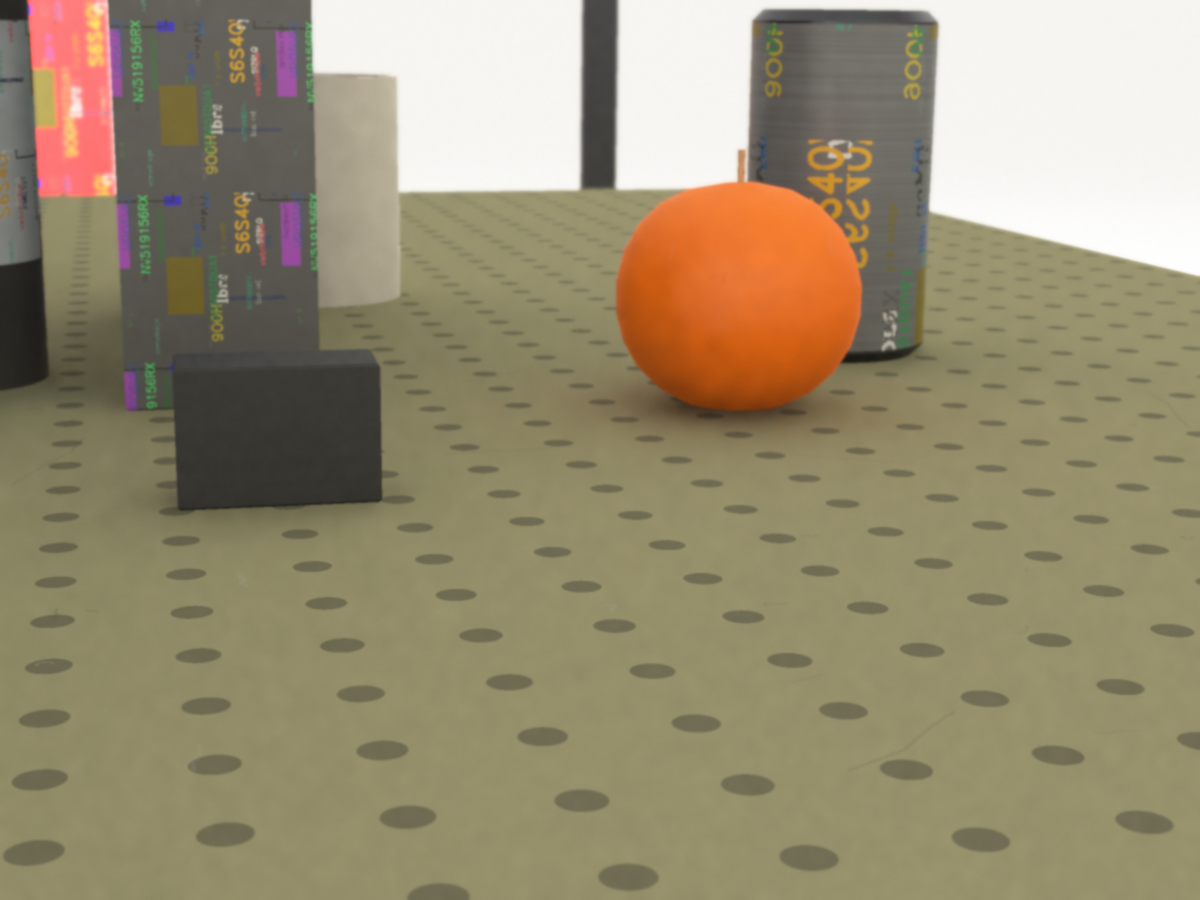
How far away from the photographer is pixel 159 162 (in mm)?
550

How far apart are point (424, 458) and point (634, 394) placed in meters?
0.11

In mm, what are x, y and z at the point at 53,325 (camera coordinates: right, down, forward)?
(-211, -48, 719)

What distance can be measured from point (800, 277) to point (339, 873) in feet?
1.03

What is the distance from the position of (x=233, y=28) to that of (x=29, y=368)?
0.14 metres

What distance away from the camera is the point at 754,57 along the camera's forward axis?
65.7 cm

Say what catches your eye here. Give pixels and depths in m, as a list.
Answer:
- block (277,428): 0.452 m

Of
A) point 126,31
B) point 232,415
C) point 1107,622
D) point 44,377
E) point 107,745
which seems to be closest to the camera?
point 107,745

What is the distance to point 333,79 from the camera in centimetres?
75.3

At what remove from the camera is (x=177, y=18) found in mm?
542

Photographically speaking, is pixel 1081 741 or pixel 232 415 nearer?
pixel 1081 741

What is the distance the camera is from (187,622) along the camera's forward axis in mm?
369

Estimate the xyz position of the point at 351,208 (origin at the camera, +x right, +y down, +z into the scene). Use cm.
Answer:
(-10.2, -10.0, 76.8)

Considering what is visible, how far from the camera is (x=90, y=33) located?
2.99 m

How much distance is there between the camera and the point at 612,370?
25.21 inches

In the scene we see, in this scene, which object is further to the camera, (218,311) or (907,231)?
(907,231)

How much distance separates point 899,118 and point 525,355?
15.5 centimetres

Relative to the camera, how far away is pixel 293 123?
557mm
